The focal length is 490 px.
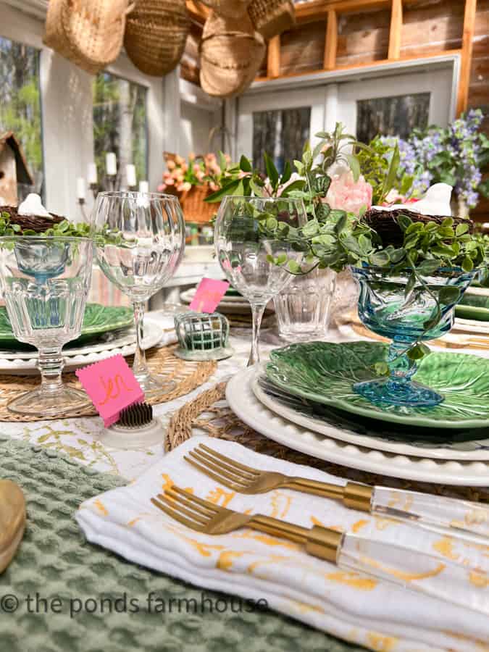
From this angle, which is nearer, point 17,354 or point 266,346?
point 17,354

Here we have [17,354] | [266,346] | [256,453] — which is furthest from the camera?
[266,346]

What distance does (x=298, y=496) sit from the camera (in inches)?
14.0

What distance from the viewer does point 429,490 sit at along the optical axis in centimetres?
41

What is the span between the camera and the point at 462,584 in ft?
0.87

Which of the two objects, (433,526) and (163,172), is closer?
(433,526)

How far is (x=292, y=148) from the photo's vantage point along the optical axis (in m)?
3.73

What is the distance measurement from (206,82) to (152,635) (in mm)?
3108

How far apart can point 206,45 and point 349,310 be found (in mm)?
2343

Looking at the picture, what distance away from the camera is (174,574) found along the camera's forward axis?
29 cm

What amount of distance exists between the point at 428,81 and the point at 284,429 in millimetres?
3384

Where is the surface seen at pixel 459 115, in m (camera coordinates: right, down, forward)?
(1.31, -1.28, 2.99)

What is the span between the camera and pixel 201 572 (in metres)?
0.29

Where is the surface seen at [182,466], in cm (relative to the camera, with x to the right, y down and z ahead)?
(-5, 11, 38)

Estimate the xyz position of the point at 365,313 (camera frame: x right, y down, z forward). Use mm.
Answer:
(130, -14, 526)

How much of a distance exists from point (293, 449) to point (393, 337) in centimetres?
18

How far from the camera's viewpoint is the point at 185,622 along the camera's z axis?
10.5 inches

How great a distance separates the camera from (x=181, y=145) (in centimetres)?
361

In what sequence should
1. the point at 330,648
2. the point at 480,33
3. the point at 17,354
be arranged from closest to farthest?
the point at 330,648 → the point at 17,354 → the point at 480,33

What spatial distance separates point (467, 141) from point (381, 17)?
1.09 meters

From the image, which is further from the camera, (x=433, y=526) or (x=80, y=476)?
(x=80, y=476)

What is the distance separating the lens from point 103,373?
527mm

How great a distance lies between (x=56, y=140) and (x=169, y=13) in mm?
846
